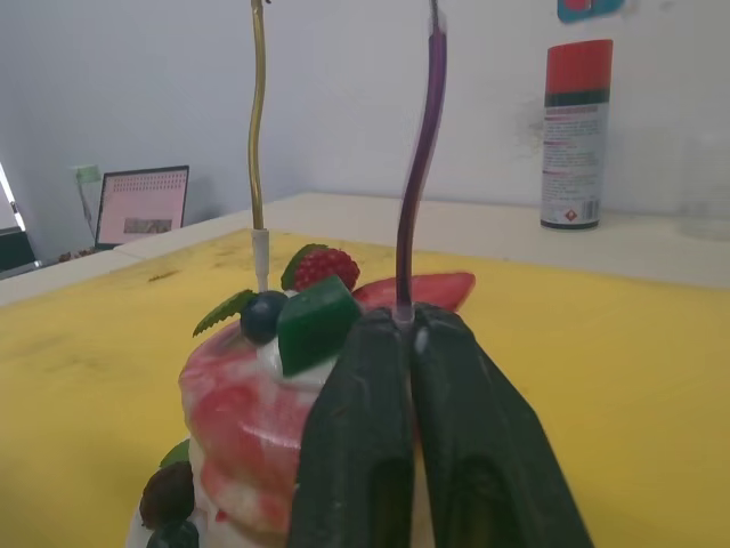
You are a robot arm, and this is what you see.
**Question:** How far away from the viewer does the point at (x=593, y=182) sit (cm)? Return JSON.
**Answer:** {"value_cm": 46.7}

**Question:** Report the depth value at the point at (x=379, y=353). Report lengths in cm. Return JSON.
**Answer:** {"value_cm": 7.4}

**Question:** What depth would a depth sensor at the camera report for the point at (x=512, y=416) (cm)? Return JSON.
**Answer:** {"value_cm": 6.5}

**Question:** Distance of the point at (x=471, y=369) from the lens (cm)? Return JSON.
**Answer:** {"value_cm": 7.1}

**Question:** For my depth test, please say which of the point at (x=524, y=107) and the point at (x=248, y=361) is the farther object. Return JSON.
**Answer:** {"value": "point at (x=524, y=107)"}

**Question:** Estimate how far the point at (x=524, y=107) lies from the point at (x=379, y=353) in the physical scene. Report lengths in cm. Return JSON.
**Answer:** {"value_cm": 59.6}

